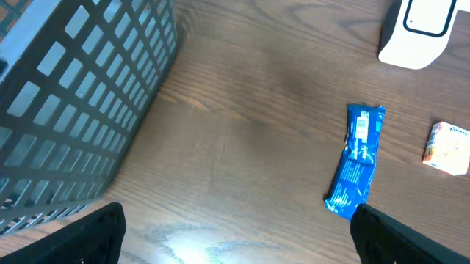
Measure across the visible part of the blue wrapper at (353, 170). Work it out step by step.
True size ≈ 19.0 cm
Opposite edges: (342, 216), (369, 106)
Size in pixels = √((369 − 342)² + (216 − 106)²) = 113 px
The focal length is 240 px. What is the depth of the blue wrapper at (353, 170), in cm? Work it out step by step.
Distance = focal length × true size / size in pixels = 240 × 19.0 / 113 = 40.4 cm
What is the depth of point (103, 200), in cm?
38.1
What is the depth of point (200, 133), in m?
0.411
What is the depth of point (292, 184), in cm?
38.9
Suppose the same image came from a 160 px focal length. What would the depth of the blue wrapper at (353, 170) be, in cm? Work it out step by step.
Distance = focal length × true size / size in pixels = 160 × 19.0 / 113 = 26.9 cm
